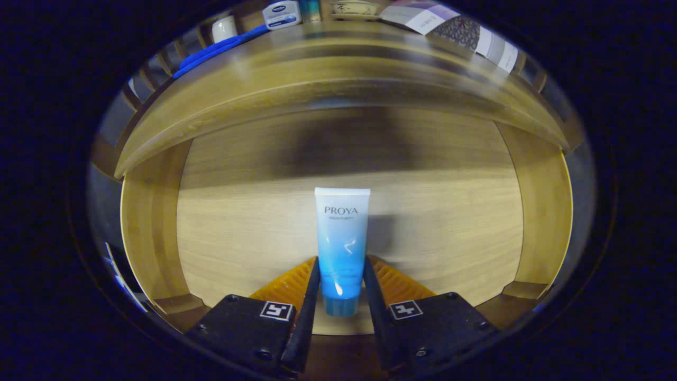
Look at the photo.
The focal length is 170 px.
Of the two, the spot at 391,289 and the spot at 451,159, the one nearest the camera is the spot at 391,289.
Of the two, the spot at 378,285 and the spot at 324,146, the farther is the spot at 324,146.
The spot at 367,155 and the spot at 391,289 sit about 5 inches from each other.
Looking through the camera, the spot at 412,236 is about 5 inches away.
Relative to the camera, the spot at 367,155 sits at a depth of 6 inches.
